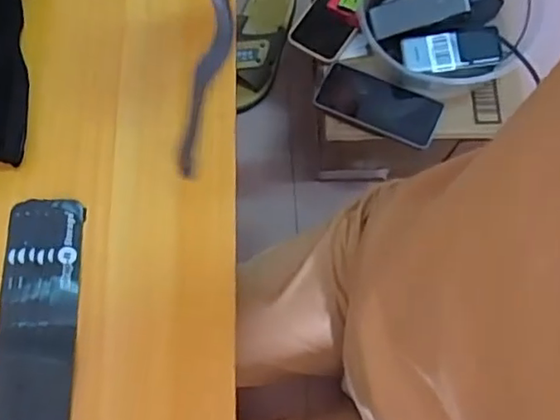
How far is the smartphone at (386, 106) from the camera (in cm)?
81.2
